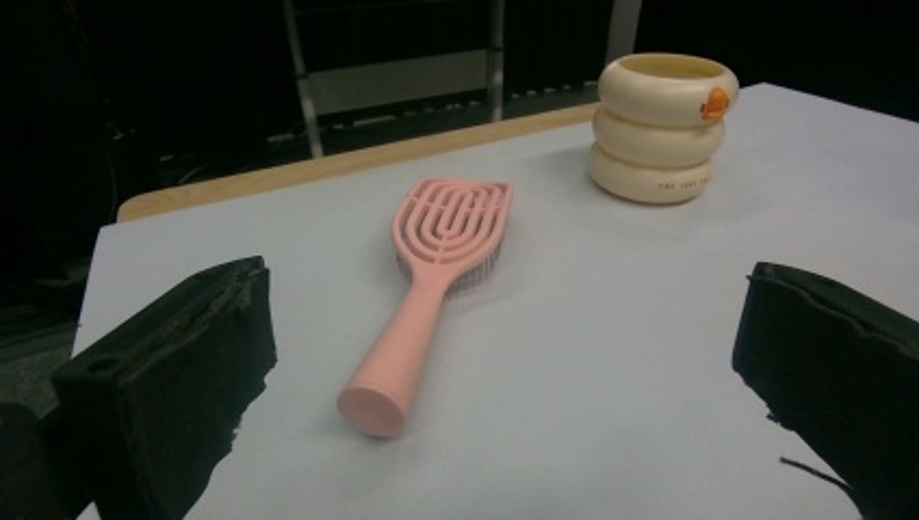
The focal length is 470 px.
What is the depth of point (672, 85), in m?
0.333
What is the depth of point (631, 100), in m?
0.348
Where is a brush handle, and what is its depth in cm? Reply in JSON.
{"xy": [378, 393], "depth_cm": 19.5}
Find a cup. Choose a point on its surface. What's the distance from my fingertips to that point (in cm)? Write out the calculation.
Where the fingertips would meet: at (499, 291), depth ≈ 11.4 cm
Cup: at (668, 92), depth ≈ 33.4 cm
Ahead = object depth - fingertip depth = 33.4 - 11.4 = 22.0 cm
Right of the fingertips ≈ 14.0 cm
Down from the fingertips ≈ -12.8 cm
Distance = √(ahead² + right² + down²) = √(22.0² + 14.0² + (-12.8)²) = 29.0 cm
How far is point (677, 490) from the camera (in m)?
0.196
